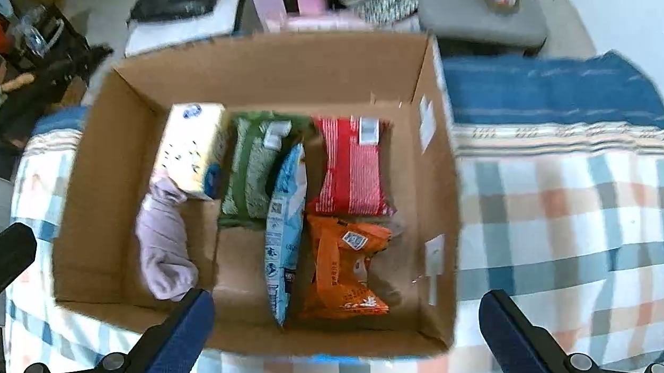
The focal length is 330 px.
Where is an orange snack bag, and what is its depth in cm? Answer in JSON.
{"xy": [343, 249], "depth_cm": 26.6}
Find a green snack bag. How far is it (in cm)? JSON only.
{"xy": [267, 136], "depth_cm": 29.1}
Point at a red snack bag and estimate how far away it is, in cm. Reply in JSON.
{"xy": [352, 189], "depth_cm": 29.3}
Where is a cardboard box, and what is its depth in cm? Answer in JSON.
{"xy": [337, 74], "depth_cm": 31.3}
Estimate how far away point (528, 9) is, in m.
0.793
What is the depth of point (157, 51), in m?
0.269
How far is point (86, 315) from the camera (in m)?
0.199
